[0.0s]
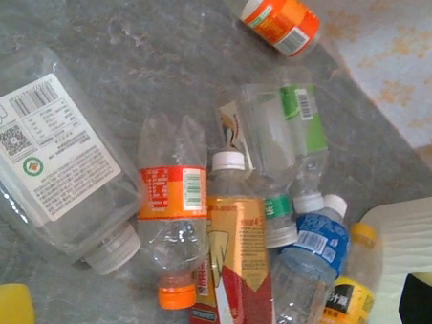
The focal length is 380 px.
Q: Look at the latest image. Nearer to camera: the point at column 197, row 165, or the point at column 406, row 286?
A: the point at column 406, row 286
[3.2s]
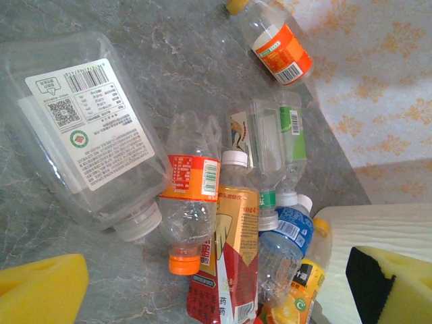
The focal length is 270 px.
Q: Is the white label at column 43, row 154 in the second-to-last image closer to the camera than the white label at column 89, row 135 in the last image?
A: no
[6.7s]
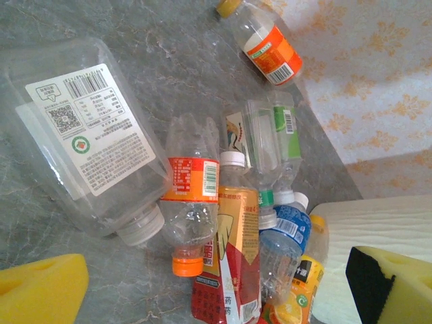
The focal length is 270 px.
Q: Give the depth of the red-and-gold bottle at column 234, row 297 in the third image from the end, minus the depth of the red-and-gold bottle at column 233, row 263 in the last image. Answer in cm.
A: 4.0 centimeters
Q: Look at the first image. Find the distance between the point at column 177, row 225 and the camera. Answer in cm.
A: 29.2 centimeters
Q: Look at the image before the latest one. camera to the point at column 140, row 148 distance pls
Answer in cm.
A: 21.6 centimeters
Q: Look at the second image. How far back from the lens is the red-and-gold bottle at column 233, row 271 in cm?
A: 25.7 centimeters
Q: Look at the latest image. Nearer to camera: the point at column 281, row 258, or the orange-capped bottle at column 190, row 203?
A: the orange-capped bottle at column 190, row 203
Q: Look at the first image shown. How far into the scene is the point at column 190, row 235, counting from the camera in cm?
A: 29.4 centimeters
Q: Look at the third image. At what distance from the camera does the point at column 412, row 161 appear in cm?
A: 56.3 centimeters
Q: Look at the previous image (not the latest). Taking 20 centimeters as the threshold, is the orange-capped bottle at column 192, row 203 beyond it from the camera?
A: yes
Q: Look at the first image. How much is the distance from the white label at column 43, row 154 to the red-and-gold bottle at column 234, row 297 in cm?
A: 18.0 centimeters
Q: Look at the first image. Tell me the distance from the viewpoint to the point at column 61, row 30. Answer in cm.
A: 32.0 centimeters
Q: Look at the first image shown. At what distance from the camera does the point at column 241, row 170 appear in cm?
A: 35.2 centimeters
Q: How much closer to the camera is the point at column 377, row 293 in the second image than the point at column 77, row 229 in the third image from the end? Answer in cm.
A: 17.6 centimeters
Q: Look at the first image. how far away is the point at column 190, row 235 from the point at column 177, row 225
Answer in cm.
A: 1.4 centimeters
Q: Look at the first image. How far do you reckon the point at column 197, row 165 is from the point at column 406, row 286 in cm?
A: 22.6 centimeters
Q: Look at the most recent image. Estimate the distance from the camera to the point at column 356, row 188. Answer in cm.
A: 68.5 centimeters
